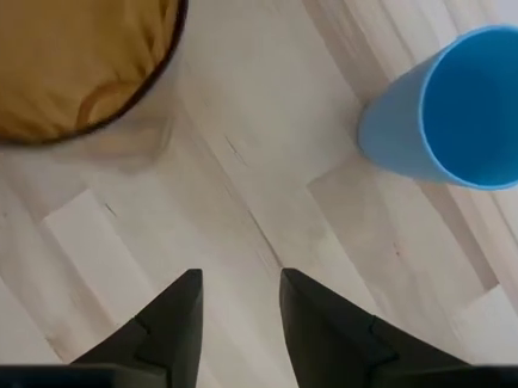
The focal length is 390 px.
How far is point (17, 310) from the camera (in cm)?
29.2
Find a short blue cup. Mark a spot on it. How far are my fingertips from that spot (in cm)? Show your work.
Where the fingertips would meet: at (247, 283), depth: about 10.9 cm
Short blue cup: at (464, 125), depth: about 25.3 cm
Ahead = object depth - fingertip depth = 25.3 - 10.9 = 14.4 cm
Right of the fingertips: about 15.8 cm
Down from the fingertips: about -7.9 cm
Straight-line distance = sqrt(ahead^2 + right^2 + down^2) = sqrt(14.4^2 + 15.8^2 + (-7.9)^2) = 22.8 cm
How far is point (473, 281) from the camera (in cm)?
30.4
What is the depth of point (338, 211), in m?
0.294
